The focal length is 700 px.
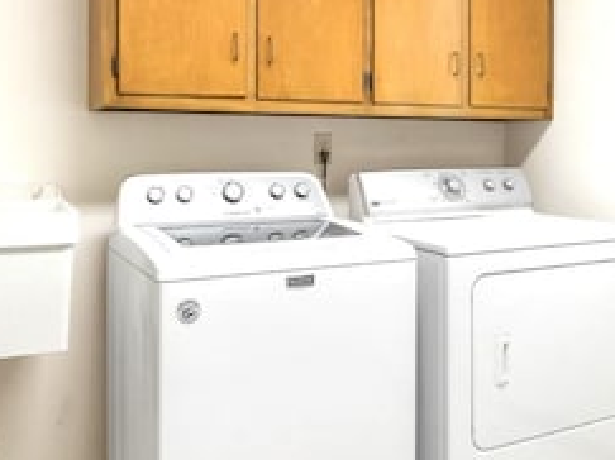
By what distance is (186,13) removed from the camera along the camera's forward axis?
2.03 metres

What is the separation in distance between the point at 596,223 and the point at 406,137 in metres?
0.83

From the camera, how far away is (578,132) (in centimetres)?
255

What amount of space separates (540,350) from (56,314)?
1297 mm

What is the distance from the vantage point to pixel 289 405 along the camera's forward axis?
5.84ft

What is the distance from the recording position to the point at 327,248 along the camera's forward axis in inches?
71.4

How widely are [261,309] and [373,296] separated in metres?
0.30

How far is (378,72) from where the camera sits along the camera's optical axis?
2.30 m

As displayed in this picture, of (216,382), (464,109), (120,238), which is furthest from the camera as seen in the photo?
(464,109)

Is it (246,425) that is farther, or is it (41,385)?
(41,385)

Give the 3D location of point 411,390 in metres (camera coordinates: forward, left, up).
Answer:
(1.92, -0.29, -0.42)

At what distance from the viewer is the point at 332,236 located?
7.00 feet

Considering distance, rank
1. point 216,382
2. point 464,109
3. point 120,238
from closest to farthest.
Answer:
1. point 216,382
2. point 120,238
3. point 464,109

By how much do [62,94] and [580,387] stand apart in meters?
1.83

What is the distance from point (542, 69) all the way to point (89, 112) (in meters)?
1.64

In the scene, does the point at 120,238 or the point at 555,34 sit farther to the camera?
the point at 555,34

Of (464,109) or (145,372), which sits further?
(464,109)

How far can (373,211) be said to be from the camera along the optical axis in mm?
2442

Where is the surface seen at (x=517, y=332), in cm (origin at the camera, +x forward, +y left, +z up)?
(200, -60, -28)

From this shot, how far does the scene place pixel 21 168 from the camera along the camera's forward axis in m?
2.25

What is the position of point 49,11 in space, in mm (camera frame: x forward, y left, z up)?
(2225, 789, 690)

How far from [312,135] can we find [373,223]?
0.45m

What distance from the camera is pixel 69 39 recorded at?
7.38ft
